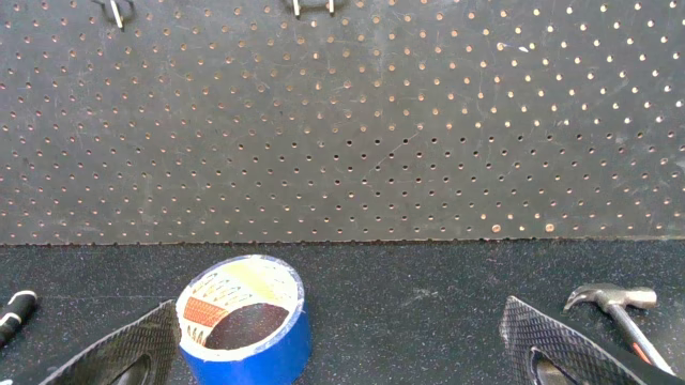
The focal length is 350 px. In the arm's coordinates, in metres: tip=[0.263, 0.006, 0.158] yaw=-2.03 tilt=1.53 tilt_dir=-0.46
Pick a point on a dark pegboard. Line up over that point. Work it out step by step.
Dark pegboard: at (343, 128)
Spot straight below the gripper: below the image
Gap right in the image ≈ -0.004 m
Gap up in the image ≈ 0.236 m
Image right, in the arm's axes = (cos(yaw), sin(yaw)) = (cos(-2.03), sin(-2.03)) = (-0.443, -0.896)
Image up, in the arm's axes = (-sin(yaw), cos(yaw)) = (0.896, -0.443)
Move = gap right * image right + gap up * image up = -0.004 * (-0.443, -0.896) + 0.236 * (0.896, -0.443) = (0.213, -0.101) m
Target = tip + move = (0.263, 0.006) + (0.213, -0.101) = (0.476, -0.095) m
Length of the move = sqrt(0.213^2 + (-0.101)^2) = 0.236 m
Lined up before the move (within 0.02 m)? 0.236 >= 0.02, so no
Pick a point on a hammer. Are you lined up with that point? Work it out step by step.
Hammer: at (614, 305)
Spot straight below the gripper: below the image
Gap right in the image ≈ 0.196 m
Gap up in the image ≈ 0.116 m
Image right, in the arm's axes = (cos(yaw), sin(yaw)) = (cos(-2.03), sin(-2.03)) = (-0.443, -0.896)
Image up, in the arm's axes = (-sin(yaw), cos(yaw)) = (0.896, -0.443)
Move = gap right * image right + gap up * image up = 0.196 * (-0.443, -0.896) + 0.116 * (0.896, -0.443) = (0.017, -0.227) m
Target = tip + move = (0.263, 0.006) + (0.017, -0.227) = (0.280, -0.221) m
Length of the move = sqrt(0.017^2 + (-0.227)^2) = 0.228 m
Lined up (within 0.02 m)? 0.228 >= 0.02, so no
